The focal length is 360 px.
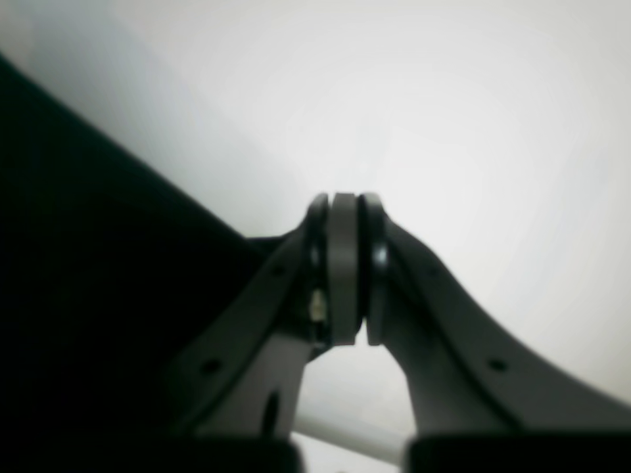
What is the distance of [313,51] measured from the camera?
0.474 meters

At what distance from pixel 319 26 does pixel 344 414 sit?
0.650 metres

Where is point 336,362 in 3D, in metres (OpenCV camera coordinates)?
(0.039, 0.226, 0.646)

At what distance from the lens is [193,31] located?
47.7cm

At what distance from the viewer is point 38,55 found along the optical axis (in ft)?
1.641

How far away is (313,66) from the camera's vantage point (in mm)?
475

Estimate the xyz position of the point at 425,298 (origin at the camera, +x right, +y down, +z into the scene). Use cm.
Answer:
(2.3, 1.3, 7.3)

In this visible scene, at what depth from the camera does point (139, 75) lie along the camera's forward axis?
1.621 feet

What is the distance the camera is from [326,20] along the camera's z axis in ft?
1.527

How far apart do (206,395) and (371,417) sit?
721 millimetres

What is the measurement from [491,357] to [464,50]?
1.700 ft

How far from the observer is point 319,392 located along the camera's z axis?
26.31 inches

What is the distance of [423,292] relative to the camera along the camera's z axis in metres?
0.075

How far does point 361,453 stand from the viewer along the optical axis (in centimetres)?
67.1

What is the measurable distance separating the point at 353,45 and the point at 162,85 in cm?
25.3

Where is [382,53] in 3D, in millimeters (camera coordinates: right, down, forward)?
(90, -243, 470)

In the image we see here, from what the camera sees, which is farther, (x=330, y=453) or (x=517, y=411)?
(x=330, y=453)
